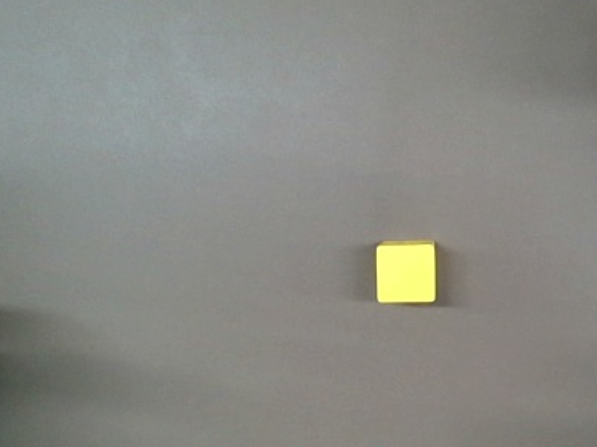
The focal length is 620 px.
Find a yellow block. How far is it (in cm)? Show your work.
Position in the image: (406, 262)
Edges: (405, 241), (405, 302)
Apparent size = 302 - 241 = 61 px
Actual size ≈ 5.2 cm
Depth = focal length · actual size / apparent size = 620 · 5.2 / 61 = 52.9 cm
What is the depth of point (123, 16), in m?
0.571
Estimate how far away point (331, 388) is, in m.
0.604
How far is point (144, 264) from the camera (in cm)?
60.2
